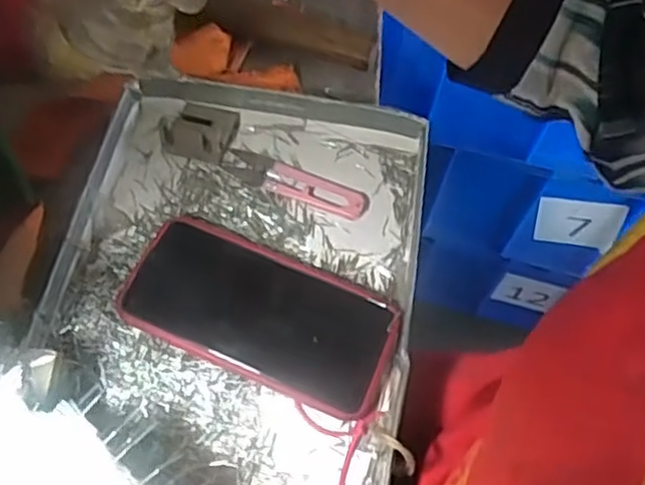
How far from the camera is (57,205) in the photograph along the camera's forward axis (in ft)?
1.492

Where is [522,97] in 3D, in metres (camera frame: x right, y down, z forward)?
(0.097, -0.070, 0.327)

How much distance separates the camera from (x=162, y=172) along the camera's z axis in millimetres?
464

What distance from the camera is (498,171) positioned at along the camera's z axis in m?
0.779

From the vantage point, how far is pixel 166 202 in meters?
0.453

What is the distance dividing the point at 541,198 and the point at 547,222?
5.1cm

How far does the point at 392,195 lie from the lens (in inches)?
18.40

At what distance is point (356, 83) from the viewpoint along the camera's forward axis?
51.0 centimetres

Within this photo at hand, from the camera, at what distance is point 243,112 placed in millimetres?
480

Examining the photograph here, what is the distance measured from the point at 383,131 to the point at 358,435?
0.211 metres

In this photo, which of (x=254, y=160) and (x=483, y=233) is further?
(x=483, y=233)

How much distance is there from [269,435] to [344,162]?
0.639ft

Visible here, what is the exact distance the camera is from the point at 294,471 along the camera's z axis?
377mm

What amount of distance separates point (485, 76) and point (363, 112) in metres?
0.136

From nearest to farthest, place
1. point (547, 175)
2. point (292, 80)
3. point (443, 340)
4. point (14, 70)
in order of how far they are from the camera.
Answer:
point (14, 70)
point (292, 80)
point (547, 175)
point (443, 340)

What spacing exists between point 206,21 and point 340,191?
0.553 ft

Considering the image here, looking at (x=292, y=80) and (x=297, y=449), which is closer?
(x=297, y=449)

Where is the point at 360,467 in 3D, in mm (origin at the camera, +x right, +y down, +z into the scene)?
(21, 127, 380)

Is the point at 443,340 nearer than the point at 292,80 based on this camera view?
No

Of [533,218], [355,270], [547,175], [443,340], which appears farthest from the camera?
[443,340]

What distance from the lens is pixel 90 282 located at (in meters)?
0.418

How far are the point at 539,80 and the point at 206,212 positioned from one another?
23.0 centimetres

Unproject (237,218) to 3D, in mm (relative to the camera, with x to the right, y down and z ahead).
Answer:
(-56, -16, 445)
